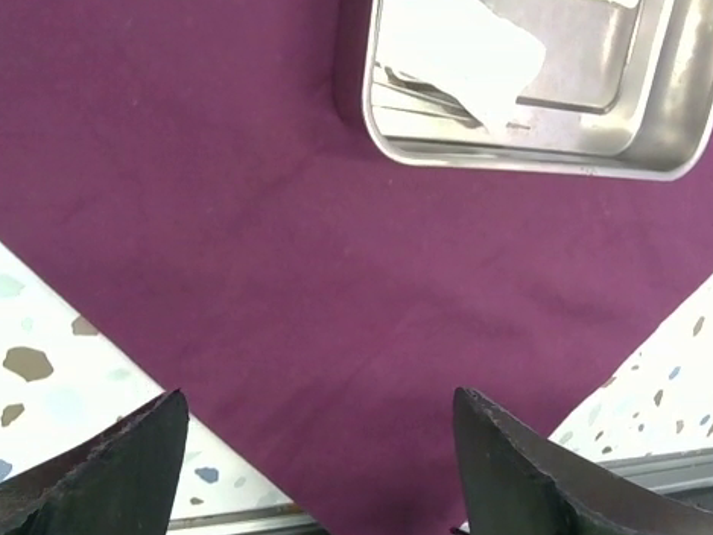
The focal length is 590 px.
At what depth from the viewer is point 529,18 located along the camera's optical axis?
12.73 inches

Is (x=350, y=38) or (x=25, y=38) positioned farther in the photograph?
(x=350, y=38)

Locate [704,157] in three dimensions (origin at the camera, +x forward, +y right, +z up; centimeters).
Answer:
(43.3, 25.3, 8.0)

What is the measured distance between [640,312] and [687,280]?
0.055 meters

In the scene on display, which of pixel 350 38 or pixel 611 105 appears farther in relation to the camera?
pixel 611 105

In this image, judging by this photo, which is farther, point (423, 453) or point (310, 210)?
point (423, 453)

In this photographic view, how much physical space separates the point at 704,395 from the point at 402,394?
0.358 meters

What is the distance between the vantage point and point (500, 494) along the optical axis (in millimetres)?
104

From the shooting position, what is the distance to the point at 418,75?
0.293 m

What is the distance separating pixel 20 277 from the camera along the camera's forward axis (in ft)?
0.813

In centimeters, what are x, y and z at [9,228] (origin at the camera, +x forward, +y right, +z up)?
(23.9, -14.1, 1.6)

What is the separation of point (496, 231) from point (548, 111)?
76mm

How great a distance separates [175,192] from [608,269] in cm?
30.7

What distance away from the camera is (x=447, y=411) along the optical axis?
0.392 m

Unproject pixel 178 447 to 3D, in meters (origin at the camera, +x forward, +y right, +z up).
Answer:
(0.139, -0.043, -0.043)

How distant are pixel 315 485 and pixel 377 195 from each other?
18.1 cm

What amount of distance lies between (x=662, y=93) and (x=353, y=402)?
27.4 cm

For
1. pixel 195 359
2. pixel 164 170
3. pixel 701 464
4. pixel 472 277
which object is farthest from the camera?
pixel 701 464

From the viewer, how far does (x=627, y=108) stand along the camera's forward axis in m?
0.380

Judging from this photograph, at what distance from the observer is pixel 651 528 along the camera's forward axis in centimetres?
6.5

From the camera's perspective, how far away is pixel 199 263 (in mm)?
281

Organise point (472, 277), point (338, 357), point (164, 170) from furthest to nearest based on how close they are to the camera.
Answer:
point (472, 277), point (338, 357), point (164, 170)

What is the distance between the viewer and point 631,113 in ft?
1.258
